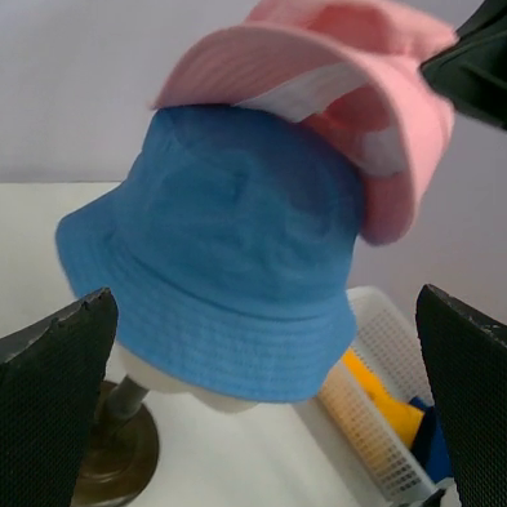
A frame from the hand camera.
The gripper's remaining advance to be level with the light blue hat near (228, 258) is 105 mm.
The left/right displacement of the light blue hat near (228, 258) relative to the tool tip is 23 mm to the left.
